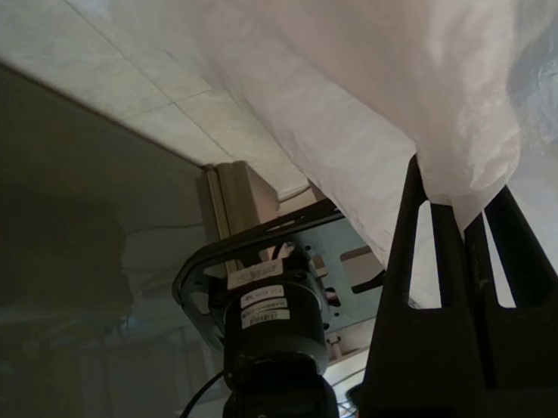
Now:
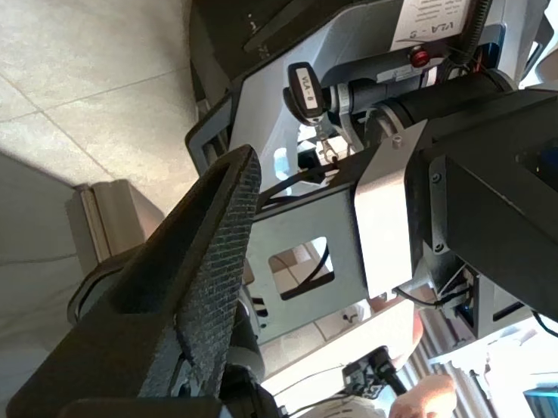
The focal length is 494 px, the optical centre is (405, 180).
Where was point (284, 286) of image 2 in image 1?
[356, 280]
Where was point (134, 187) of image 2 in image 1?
[251, 168]
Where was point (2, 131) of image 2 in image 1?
[145, 119]
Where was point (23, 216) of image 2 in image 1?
[161, 192]
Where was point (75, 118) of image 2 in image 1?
[200, 108]
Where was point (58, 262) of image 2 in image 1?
[187, 232]
